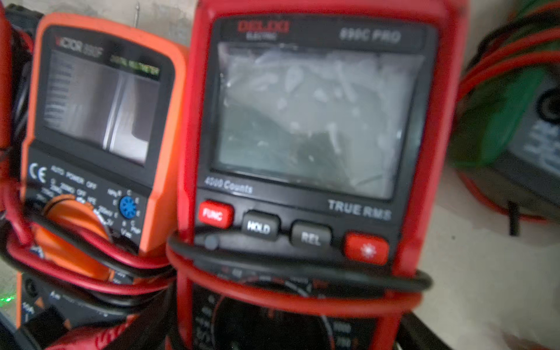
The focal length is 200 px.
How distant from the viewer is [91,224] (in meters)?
0.082

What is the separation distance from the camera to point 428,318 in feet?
0.328

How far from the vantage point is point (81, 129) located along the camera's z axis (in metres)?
0.083

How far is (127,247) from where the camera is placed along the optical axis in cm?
8.1

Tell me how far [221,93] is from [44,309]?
131mm

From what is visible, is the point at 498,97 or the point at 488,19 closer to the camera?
the point at 498,97

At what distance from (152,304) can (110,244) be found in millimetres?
29

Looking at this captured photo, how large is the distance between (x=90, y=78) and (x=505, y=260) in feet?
0.657

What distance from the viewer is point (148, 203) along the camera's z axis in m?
0.077

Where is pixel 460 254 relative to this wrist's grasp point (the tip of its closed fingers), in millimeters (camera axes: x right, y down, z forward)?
(89, -14, 1)

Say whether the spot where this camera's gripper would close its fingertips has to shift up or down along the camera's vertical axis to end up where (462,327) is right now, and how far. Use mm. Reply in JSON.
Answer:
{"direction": "down", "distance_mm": 20}

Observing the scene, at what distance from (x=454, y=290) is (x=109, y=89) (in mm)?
179

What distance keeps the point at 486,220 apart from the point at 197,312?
5.19 inches

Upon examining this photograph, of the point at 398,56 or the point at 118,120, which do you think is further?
the point at 118,120

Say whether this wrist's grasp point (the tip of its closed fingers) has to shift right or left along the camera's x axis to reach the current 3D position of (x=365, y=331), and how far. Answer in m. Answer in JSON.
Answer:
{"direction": "right", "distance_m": 0.027}

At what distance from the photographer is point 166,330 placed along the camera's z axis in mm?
66

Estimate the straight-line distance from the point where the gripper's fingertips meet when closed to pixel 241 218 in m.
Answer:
0.052

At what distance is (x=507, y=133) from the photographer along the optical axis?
62 millimetres

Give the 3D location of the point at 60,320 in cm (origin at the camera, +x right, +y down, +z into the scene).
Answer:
(-10.4, 6.6, 9.4)

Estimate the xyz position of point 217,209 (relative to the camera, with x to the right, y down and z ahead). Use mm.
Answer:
(-18, 10, 61)

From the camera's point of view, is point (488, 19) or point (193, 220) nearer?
point (193, 220)

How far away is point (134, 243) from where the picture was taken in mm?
80

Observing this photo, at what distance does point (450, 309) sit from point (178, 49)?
6.48 inches

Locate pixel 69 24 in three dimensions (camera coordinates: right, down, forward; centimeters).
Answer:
(-8.5, -5.7, 8.1)

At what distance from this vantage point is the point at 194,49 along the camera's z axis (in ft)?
0.210
